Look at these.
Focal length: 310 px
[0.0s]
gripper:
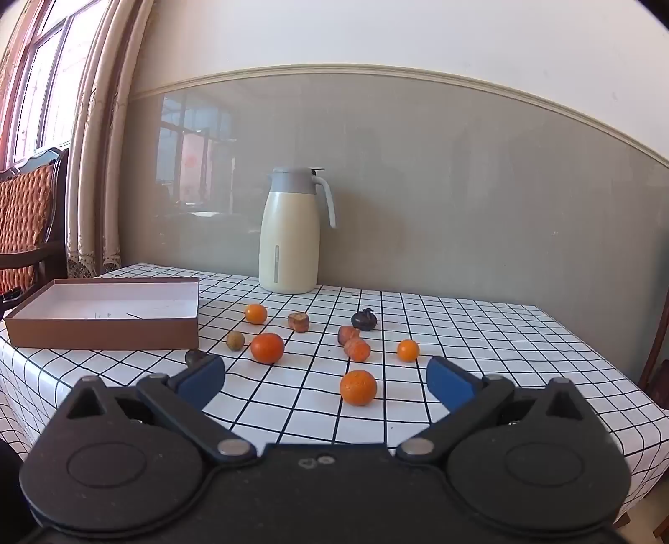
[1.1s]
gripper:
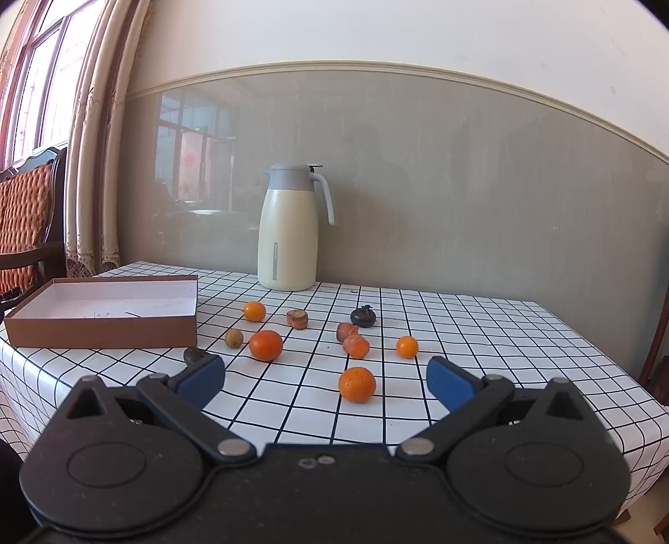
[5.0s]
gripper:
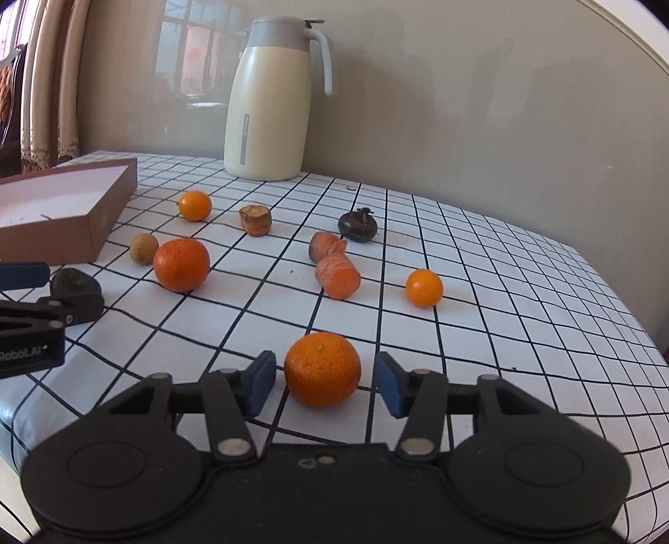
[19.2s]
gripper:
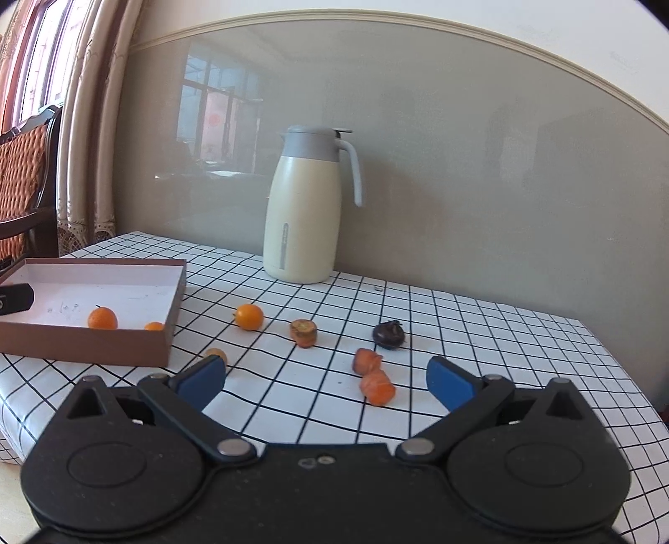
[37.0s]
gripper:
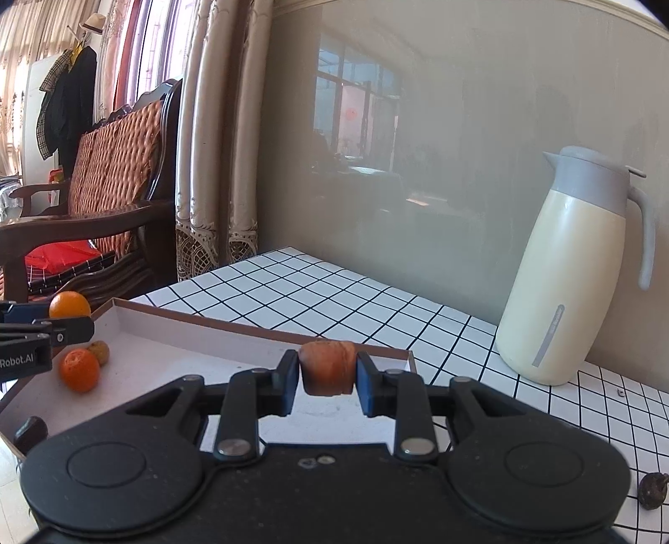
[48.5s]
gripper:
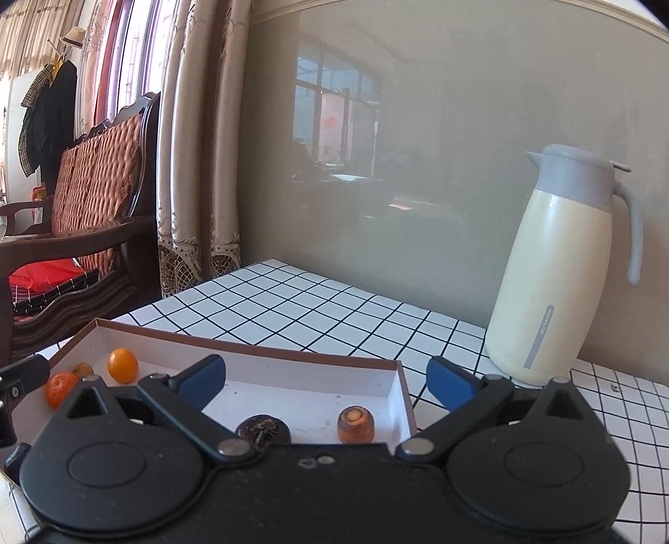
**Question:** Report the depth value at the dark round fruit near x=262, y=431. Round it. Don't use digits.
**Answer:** Twenty-one centimetres.

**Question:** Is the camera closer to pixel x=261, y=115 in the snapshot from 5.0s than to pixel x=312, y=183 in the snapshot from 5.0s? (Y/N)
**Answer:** Y.

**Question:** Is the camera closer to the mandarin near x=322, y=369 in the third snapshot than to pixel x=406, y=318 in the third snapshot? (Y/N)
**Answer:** Y.

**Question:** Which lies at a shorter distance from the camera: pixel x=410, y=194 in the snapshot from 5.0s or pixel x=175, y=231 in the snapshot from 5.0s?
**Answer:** Pixel x=175, y=231 in the snapshot from 5.0s.

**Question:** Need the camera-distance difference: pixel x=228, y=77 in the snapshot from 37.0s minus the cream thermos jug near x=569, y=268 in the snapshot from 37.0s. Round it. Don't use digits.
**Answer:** Twenty-five centimetres.

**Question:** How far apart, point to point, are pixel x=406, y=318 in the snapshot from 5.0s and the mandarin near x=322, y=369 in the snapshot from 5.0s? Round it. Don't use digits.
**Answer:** Twelve centimetres.

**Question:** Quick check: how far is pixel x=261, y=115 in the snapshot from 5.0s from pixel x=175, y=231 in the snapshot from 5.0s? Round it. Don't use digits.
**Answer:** Twenty-three centimetres.

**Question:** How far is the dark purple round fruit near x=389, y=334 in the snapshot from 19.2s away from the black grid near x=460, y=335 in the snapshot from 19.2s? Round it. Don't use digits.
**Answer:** Fourteen centimetres.

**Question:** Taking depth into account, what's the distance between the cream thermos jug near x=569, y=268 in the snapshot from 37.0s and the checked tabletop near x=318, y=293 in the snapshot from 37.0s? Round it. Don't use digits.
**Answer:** Thirty-four centimetres.

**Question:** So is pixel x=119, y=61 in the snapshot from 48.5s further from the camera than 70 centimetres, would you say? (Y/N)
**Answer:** Y.

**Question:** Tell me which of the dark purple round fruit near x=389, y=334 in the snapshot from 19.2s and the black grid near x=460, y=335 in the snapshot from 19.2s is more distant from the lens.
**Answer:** The black grid.

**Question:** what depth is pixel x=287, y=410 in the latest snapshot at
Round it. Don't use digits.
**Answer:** Twenty-seven centimetres.

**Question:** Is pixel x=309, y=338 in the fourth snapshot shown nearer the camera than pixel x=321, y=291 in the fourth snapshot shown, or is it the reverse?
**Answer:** Pixel x=309, y=338 in the fourth snapshot shown.

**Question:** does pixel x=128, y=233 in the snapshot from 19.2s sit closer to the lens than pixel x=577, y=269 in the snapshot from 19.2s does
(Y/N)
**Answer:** N.

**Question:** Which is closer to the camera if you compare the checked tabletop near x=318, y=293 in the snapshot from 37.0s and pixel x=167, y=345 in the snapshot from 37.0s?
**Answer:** Pixel x=167, y=345 in the snapshot from 37.0s.

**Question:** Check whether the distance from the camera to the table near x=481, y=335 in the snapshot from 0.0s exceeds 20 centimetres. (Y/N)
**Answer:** Y.

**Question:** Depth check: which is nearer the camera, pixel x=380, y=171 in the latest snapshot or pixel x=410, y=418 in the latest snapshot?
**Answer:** Pixel x=410, y=418 in the latest snapshot.

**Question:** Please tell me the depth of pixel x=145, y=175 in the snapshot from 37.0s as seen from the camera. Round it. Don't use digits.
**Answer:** Sixty-eight centimetres.

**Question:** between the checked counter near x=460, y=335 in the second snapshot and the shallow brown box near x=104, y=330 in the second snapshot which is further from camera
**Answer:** The checked counter.

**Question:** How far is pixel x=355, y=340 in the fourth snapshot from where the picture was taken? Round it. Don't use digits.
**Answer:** Forty-one centimetres.

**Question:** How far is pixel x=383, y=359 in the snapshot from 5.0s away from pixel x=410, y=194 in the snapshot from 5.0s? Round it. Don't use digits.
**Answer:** Fifty-one centimetres.

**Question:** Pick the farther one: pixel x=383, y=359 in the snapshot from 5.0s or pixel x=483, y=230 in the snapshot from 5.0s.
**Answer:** Pixel x=483, y=230 in the snapshot from 5.0s.

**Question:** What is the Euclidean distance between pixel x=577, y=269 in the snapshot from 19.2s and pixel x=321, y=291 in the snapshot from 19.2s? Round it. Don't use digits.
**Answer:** Fifty-eight centimetres.

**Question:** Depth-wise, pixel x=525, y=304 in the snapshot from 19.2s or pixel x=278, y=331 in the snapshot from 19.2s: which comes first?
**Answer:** Pixel x=278, y=331 in the snapshot from 19.2s.

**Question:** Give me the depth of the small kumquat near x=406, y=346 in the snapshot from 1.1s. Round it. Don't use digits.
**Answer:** Forty-two centimetres.

